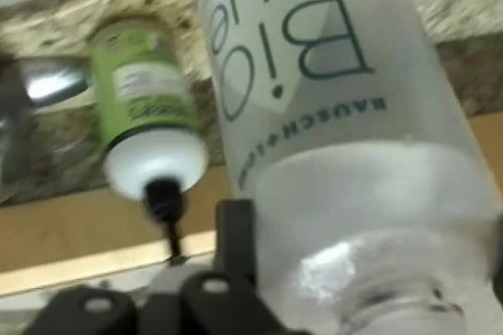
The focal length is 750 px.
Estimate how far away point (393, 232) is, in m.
0.148
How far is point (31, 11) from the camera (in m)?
0.522
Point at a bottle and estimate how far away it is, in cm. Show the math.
Location: (355, 162)
Endpoints: (228, 172), (462, 111)
Apparent size = √((462 - 228)² + (172 - 111)²) = 242 px
Real size ≈ 5.5 cm
Distance = focal length × real size / apparent size = 750 × 5.5 / 242 = 17.0 cm
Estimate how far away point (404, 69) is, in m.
0.171
